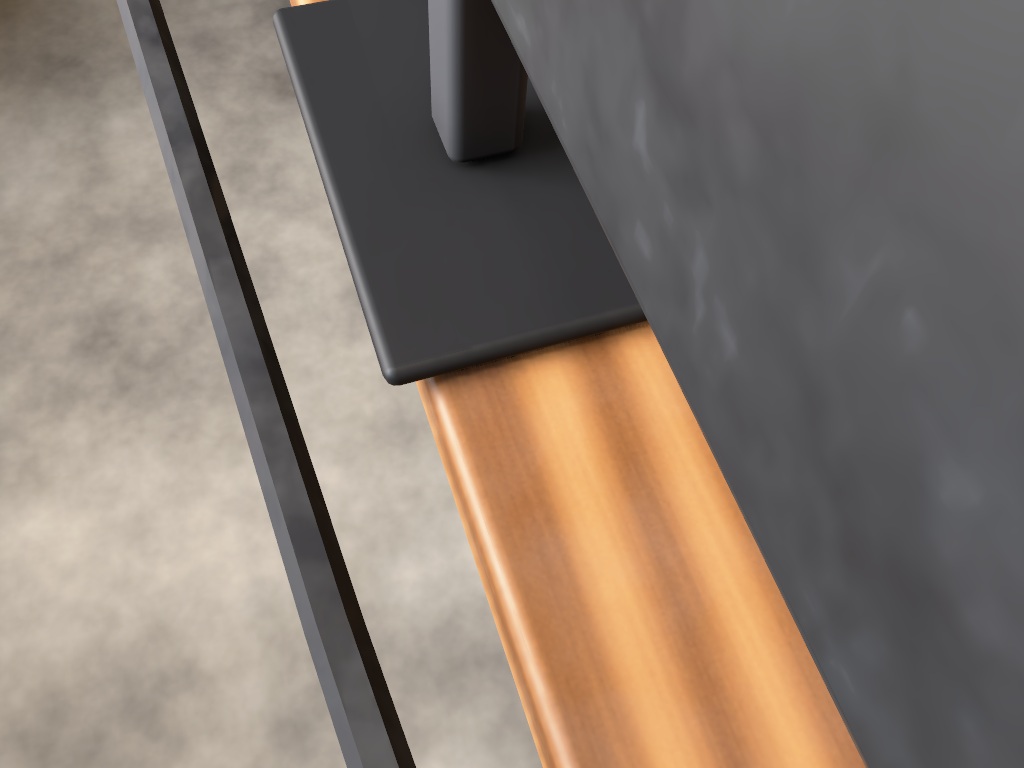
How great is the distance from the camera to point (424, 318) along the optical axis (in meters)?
0.46

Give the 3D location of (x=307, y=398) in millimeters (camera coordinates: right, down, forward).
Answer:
(-279, 20, 1270)

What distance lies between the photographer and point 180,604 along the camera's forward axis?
1.12 meters

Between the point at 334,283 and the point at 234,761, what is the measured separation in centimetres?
66.0

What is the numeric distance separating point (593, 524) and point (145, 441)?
37.50 inches

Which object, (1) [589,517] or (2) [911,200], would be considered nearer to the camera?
(2) [911,200]

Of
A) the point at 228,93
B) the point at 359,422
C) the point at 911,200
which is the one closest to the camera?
the point at 911,200

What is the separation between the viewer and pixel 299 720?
1060 millimetres

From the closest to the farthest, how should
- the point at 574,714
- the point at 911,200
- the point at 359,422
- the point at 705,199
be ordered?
the point at 911,200
the point at 705,199
the point at 574,714
the point at 359,422

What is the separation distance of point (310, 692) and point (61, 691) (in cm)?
28.2

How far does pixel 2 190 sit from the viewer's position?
56.14 inches

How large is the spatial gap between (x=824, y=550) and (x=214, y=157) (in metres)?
1.43

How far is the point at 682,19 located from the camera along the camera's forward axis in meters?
0.22

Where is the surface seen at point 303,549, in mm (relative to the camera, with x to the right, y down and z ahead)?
(-86, 68, 383)

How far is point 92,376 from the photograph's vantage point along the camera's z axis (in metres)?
1.27

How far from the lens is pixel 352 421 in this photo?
4.121 feet

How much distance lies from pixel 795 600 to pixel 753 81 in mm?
132

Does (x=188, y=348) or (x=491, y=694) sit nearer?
(x=491, y=694)

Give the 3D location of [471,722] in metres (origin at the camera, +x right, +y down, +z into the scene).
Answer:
(-0.046, 0.388, 1.069)

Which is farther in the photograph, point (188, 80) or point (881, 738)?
point (188, 80)

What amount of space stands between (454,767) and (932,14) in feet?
3.38

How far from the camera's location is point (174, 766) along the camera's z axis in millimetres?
1030

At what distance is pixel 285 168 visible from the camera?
1.48m
